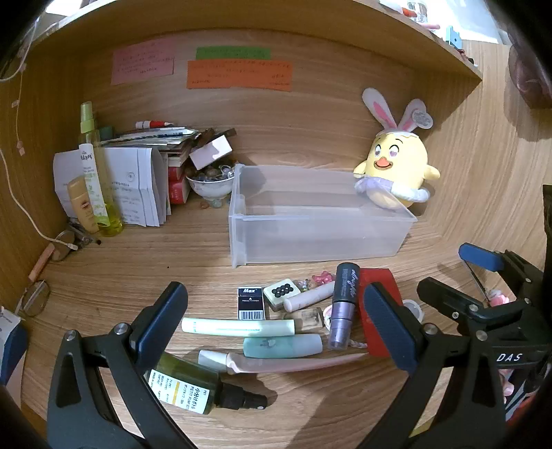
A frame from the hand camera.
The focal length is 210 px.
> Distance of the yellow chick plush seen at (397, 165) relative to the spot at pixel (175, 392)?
Roughly 0.465 m.
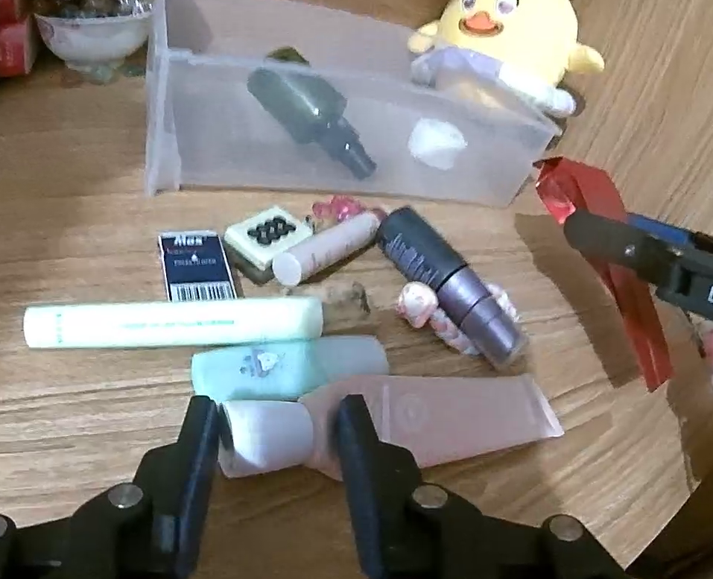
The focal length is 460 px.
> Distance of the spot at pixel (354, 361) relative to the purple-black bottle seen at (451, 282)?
Roughly 0.064 m.
